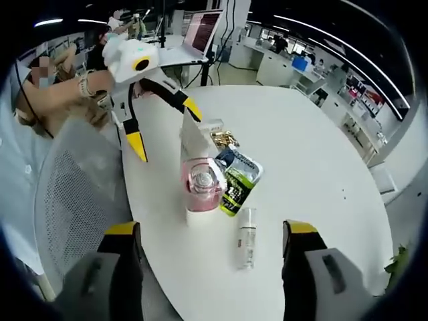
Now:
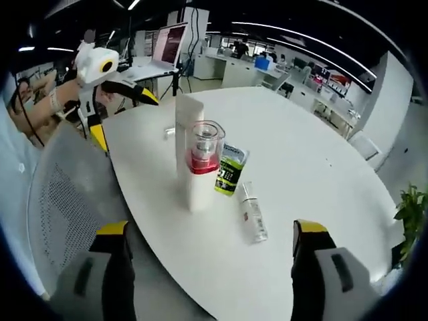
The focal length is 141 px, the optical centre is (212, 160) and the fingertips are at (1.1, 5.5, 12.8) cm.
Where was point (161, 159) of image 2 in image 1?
[173, 161]
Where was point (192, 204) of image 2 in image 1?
[190, 222]
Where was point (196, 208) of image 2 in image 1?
[194, 225]
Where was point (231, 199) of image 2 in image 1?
[231, 220]
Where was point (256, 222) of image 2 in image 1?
[247, 253]
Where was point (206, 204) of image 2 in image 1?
[204, 223]
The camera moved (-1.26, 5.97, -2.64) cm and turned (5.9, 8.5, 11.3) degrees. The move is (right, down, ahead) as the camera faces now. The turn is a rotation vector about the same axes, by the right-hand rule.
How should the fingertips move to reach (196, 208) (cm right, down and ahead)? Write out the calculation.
Match in image 1: (194, 225)
Lens distortion: too large to triangulate
Estimated depth ≈ 24.1 cm
Right of the camera ≈ -2.9 cm
Down from the camera ≈ 8.6 cm
From the fingertips = (right, down, depth) - fingertips = (-2.9, 8.6, 24.1) - (1.1, 5.5, 12.8) = (-4.0, 3.1, 11.3) cm
Between the fingers? no
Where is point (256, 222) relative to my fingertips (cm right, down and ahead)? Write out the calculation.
Match in image 1: (247, 253)
Lens distortion: too large to triangulate
Estimated depth ≈ 21.7 cm
Right of the camera ≈ 7.5 cm
Down from the camera ≈ 10.6 cm
From the fingertips = (right, down, depth) - fingertips = (7.5, 10.6, 21.7) - (1.1, 5.5, 12.8) = (6.4, 5.1, 8.9) cm
Between the fingers? no
